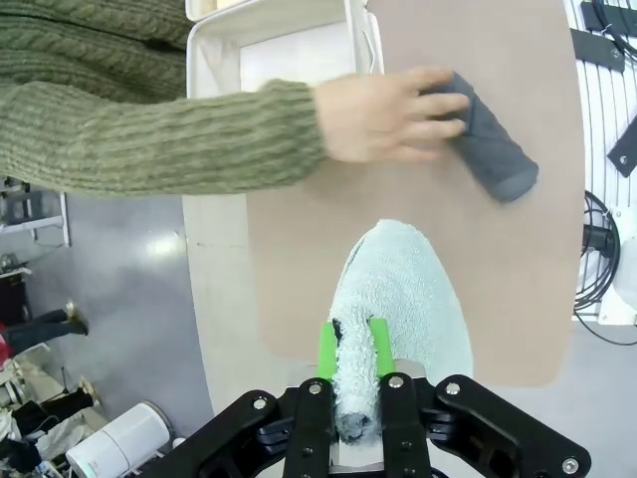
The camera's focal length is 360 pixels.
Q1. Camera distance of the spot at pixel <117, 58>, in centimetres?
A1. 49

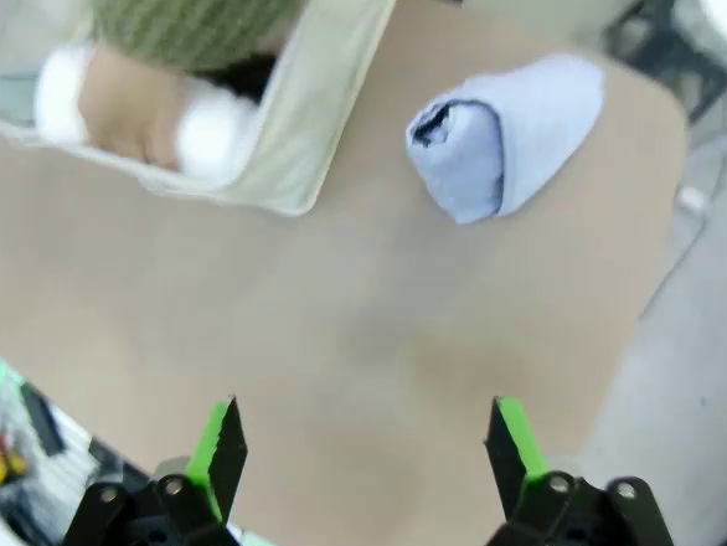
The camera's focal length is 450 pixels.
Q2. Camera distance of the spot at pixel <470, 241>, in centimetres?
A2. 39

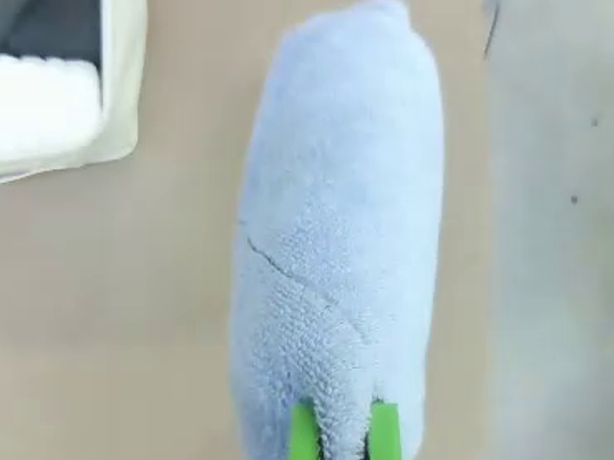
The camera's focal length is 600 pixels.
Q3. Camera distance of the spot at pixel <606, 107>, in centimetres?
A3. 164

